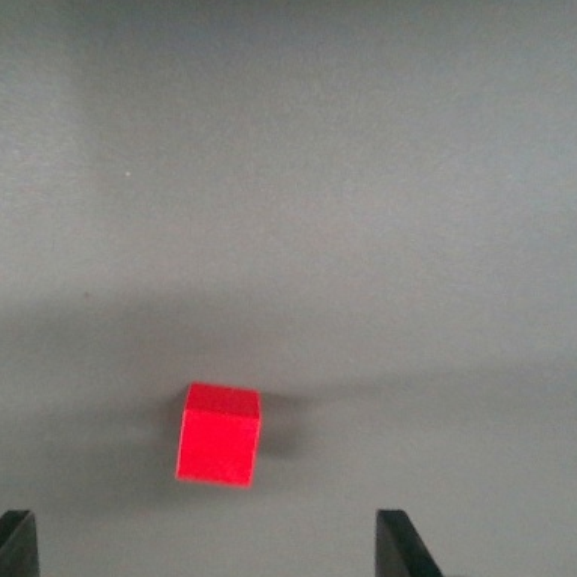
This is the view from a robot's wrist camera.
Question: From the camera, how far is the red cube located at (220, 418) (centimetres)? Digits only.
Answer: 25.2

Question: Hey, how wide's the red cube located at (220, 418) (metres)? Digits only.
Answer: 0.033

